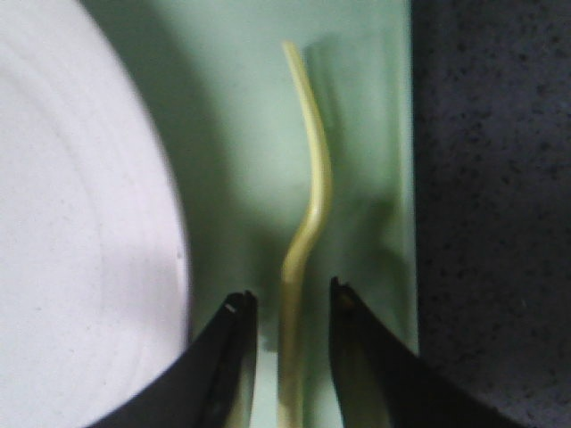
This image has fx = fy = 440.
The 3D distance between point column 560, row 163 and point column 326, row 181 comes to 63 millimetres.
The segment joining point column 89, row 92 and point column 217, row 371 has a length of 88 millimetres.
From where the picture was taken, point column 326, row 181 is about 122 millimetres away.
